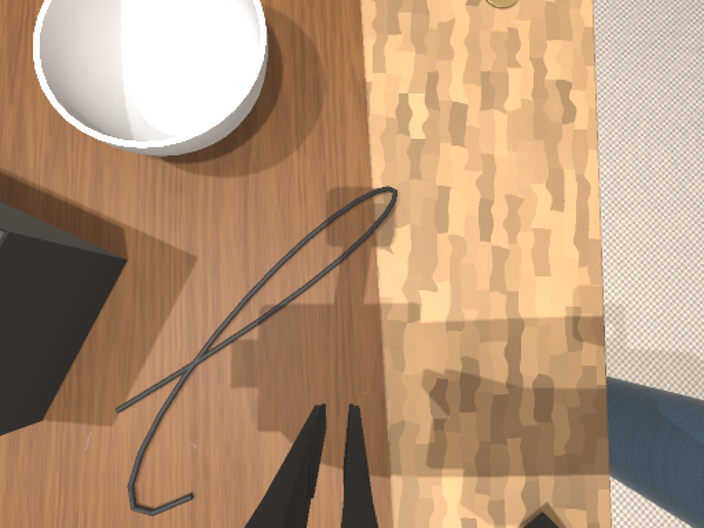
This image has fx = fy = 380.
How far off is the spot at pixel (429, 497) from whoever took this picture, in cm? Just the number. Answer: 20.4
what is distance of the spot at pixel (24, 278) to the camera
Give it in cm. Just the number. Answer: 15.5
Can you tell how far the bowl located at (151, 69) is from the camera, in cm? Just the number. Answer: 22.7
Can you see whether the spot at pixel (637, 132) or the spot at pixel (245, 120) is farther from the camera? Answer: spot at pixel (637, 132)
Estimate depth: the spot at pixel (458, 161). Give it in cm. Just the number. Answer: 22.9
Let me know the depth of the spot at pixel (543, 517). Give it in cm. Just the number. Answer: 19.9
Find the distance between the spot at pixel (360, 230) and the camera. Give it in cm. Just the number. Answer: 22.1
Give an estimate of the distance between the bowl located at (151, 69) and the spot at pixel (429, 497). Give it in cm. Just the number. Answer: 29.3
